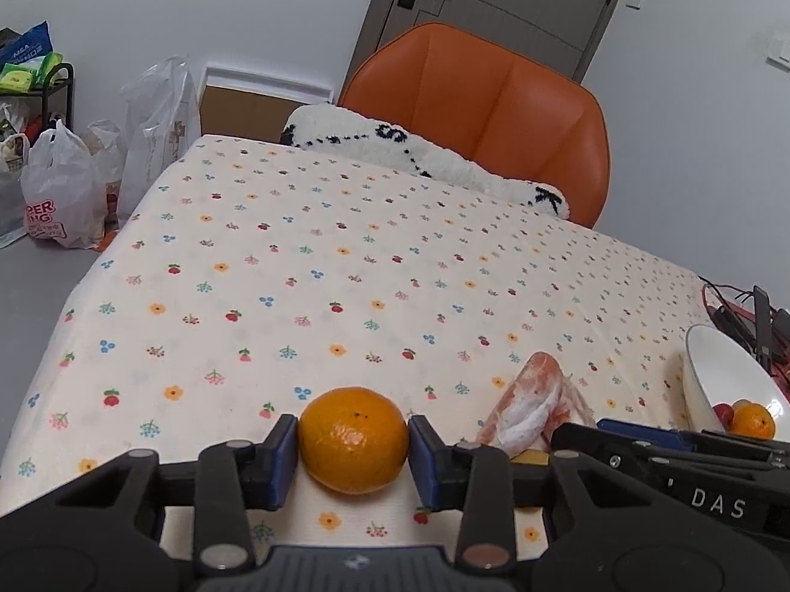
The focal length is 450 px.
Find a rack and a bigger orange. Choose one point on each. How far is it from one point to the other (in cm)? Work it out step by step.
Rack: pixel (55, 84), depth: about 112.4 cm
Bigger orange: pixel (352, 434), depth: about 13.9 cm
Offset across the image: about 134.2 cm
Depth offset = 112.4 - 13.9 = 98.5 cm
Distance = sqrt(offset across the image^2 + depth offset^2) = sqrt(134.2^2 + 98.5^2) = 166.5 cm
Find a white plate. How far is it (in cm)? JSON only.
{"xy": [720, 372], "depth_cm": 30.7}
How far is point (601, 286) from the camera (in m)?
0.38
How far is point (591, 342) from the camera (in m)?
0.30
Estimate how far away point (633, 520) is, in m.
0.06
